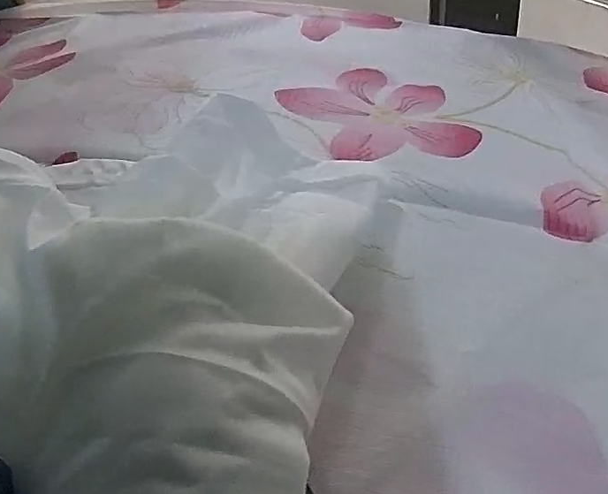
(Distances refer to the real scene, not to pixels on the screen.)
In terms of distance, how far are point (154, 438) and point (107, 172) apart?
6.12 inches

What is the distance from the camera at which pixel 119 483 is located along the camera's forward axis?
0.087 m

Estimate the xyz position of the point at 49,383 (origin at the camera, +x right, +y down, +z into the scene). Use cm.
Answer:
(-4.7, 2.5, 9.2)

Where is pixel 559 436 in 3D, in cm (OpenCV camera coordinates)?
(7.4, 4.6, 13.3)

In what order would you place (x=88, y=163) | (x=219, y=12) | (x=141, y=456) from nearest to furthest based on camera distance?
(x=141, y=456)
(x=88, y=163)
(x=219, y=12)

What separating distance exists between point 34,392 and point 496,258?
0.152 metres

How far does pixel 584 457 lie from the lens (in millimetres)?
128

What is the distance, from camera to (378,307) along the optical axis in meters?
0.166

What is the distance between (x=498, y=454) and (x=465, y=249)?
0.077 meters

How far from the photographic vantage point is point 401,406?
0.456 ft

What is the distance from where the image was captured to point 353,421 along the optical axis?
0.135 meters

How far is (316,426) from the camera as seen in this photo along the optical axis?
13.4 cm

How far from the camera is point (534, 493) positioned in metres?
0.121

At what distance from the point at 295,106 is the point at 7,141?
0.144 metres

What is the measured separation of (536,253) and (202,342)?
0.140 m

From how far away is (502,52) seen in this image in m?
0.337

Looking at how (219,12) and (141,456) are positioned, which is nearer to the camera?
(141,456)

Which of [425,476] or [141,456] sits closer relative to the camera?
[141,456]

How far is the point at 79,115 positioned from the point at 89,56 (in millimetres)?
86

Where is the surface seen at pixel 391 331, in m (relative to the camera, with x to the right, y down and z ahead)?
(0.026, 0.024, 0.158)

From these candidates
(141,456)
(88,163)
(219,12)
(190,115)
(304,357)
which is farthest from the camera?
(219,12)

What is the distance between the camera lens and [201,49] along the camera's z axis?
1.062 ft
